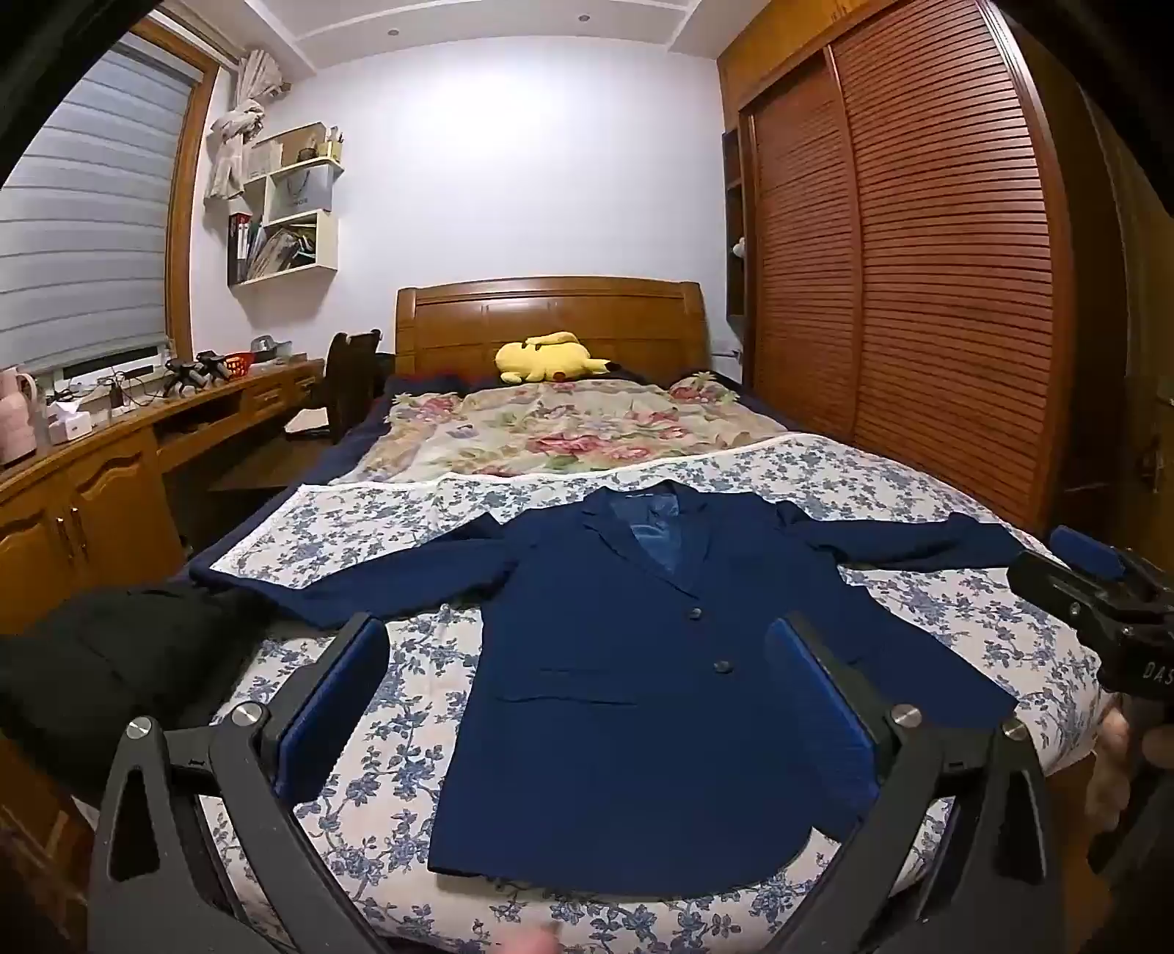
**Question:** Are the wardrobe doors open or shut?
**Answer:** Shut

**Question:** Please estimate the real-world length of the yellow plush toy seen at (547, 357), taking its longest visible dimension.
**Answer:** Approximately 41 cm.

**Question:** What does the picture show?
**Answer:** A bedroom seen from a gripper's camera, with clothing laid out on a bed with floral bedding, a wooden wardrobe on the right and a long desk under the window on the left.

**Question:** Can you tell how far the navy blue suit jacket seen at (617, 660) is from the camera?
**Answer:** Looks like 42 cm.

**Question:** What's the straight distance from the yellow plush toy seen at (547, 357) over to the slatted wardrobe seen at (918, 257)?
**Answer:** roughly 144 cm

